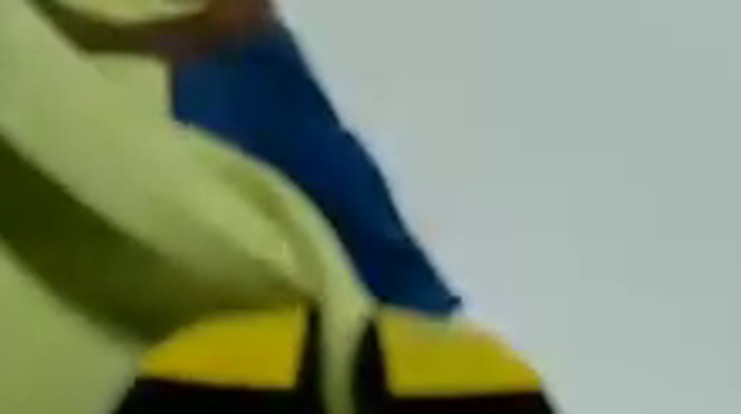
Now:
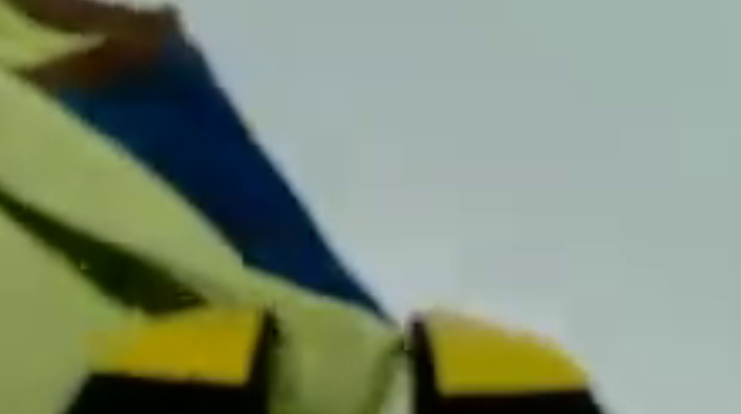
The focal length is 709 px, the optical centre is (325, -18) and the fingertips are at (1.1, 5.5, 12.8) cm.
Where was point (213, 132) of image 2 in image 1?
[303, 118]
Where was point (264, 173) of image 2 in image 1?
[348, 155]
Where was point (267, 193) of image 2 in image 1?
[351, 174]
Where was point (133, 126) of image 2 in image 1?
[217, 105]
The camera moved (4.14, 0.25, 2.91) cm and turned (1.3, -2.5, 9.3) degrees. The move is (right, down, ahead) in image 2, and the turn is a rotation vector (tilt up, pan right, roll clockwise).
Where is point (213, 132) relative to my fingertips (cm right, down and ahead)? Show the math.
Same point in image 1: (303, 118)
Lens distortion: small
With the camera's turn undone = (303, 118) rotated by (-1.3, 2.5, -9.3) degrees = (357, 134)
Disparity in x = 357 - 213 = 144 px
Pixels from centre = 357 - 325 = 32 px
Depth = (focal length × move right - pixels from centre × move ahead) / disparity = (709 × 4.14 - 32 × 2.91) / 144 = (2935.26 - 93.12) / 144 = 2842.14 / 144 = 19.7 cm
Right of the camera = (x - centre x) × depth / focal length = (213 - 325) × 19.7 / 709 = -3.1 cm
Down from the camera = (y - centre y) × depth / focal length = (132 - (-18)) × 19.7 / 709 = 4.2 cm
From the fingertips = (right, down, depth) - fingertips = (-3.1, 4.2, 19.7) - (1.1, 5.5, 12.8) = (-4.2, -1.3, 6.9) cm
Between the fingers? no
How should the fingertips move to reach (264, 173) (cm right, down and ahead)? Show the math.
Same point in image 1: (348, 155)
Lens distortion: small
With the camera's turn undone = (348, 155) rotated by (-1.3, 2.5, -9.3) degrees = (408, 164)
Disparity in x = 408 - 264 = 144 px
Pixels from centre = 408 - 325 = 83 px
Depth = (focal length × move right - pixels from centre × move ahead) / disparity = (709 × 4.14 - 83 × 2.91) / 144 = (2935.26 - 241.53) / 144 = 2693.73 / 144 = 18.7 cm
Right of the camera ≈ -1.7 cm
Down from the camera ≈ 5.2 cm
From the fingertips = (right, down, depth) - fingertips = (-1.7, 5.2, 18.7) - (1.1, 5.5, 12.8) = (-2.8, -0.3, 5.9) cm
Between the fingers? no
